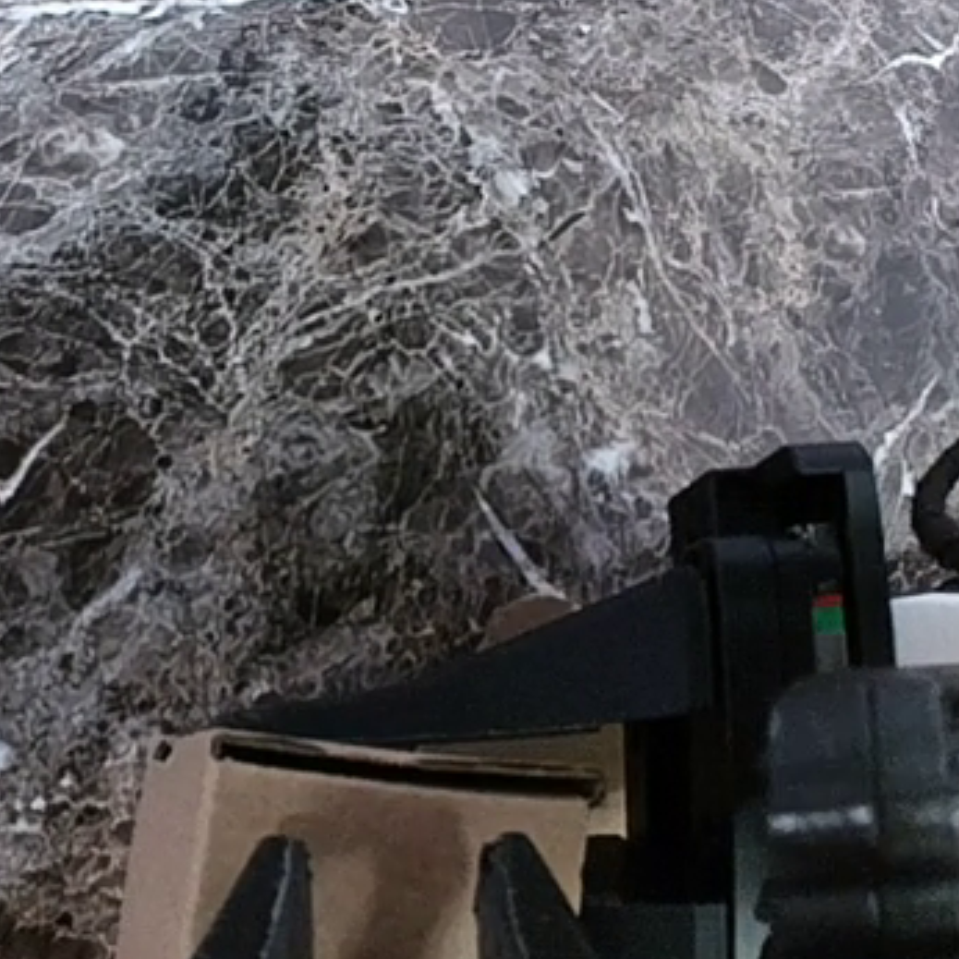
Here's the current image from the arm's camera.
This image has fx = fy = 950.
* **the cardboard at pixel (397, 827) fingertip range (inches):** 0.4
